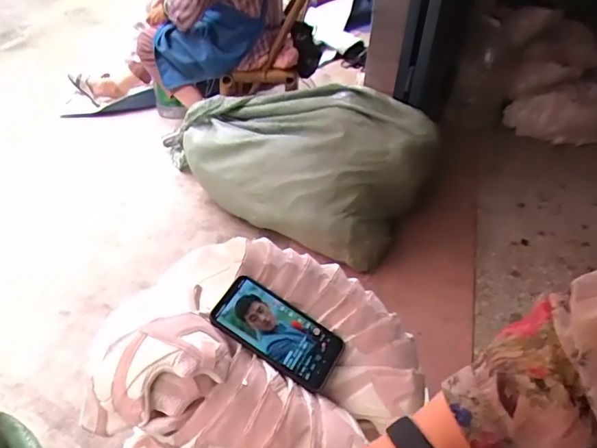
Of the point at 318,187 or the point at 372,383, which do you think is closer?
the point at 372,383

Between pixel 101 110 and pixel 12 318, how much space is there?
1227 mm

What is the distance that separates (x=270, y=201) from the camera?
47.15 inches

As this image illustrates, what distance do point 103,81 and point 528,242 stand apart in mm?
1798

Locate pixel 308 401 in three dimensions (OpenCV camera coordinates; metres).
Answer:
(0.012, 0.209, 0.551)

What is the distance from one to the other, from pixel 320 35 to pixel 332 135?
5.599 ft

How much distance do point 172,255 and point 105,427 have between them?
751 mm

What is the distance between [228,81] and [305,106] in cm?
54.9

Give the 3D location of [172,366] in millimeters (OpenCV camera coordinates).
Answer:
(-134, 153, 501)

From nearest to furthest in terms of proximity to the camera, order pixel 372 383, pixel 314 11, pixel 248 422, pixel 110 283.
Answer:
pixel 248 422 → pixel 372 383 → pixel 110 283 → pixel 314 11

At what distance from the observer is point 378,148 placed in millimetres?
1188

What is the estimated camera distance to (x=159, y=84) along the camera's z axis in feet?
5.89

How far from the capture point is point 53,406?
0.98 meters

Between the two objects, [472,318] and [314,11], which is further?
[314,11]

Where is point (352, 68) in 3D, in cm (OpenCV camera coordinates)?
(28.0, -80.2, 241.1)

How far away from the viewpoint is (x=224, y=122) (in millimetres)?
1386

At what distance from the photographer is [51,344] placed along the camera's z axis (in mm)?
1107

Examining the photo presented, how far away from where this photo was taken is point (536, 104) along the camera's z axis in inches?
73.97

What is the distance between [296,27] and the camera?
1.75 m

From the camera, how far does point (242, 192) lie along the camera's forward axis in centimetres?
132.5

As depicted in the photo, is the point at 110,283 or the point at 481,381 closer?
the point at 481,381

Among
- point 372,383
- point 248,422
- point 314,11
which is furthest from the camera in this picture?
point 314,11

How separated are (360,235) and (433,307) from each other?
25.8 centimetres
